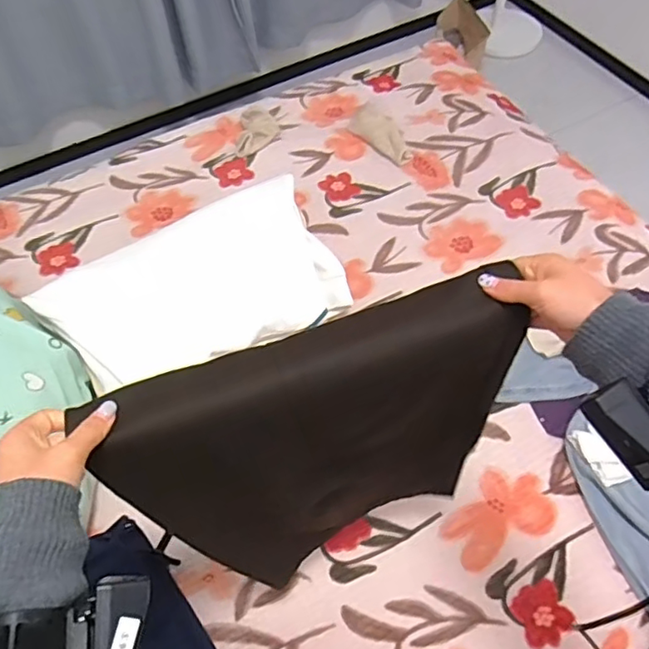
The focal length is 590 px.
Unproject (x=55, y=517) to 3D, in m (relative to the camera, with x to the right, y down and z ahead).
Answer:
(-0.154, 0.110, 0.335)

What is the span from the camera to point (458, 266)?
1287 mm

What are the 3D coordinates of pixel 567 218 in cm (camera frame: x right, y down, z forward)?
(54.0, -23.5, 129.7)

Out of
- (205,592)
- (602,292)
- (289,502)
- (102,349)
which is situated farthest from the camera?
(102,349)

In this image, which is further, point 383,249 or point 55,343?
point 383,249

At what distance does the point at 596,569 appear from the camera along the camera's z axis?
3.128 feet

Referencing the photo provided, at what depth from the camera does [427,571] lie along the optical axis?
95.9cm

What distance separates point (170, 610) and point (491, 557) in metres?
0.512

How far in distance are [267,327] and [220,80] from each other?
116.8cm

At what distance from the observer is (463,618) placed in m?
0.914

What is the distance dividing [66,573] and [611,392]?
345mm

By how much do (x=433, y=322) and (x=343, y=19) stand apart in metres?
1.941

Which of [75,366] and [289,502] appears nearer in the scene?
[289,502]

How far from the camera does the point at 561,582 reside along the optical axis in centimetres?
93.4

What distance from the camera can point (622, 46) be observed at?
7.191ft

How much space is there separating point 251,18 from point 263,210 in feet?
3.391

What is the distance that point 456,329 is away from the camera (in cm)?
46.9

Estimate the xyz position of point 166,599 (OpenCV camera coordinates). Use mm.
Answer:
(-229, 399, 851)

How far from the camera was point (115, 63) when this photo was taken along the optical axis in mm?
1731

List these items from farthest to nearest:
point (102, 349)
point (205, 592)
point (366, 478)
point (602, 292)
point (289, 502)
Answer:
point (102, 349) → point (205, 592) → point (366, 478) → point (289, 502) → point (602, 292)

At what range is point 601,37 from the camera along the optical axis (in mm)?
2225

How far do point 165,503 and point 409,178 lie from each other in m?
1.102

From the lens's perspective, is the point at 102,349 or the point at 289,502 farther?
the point at 102,349
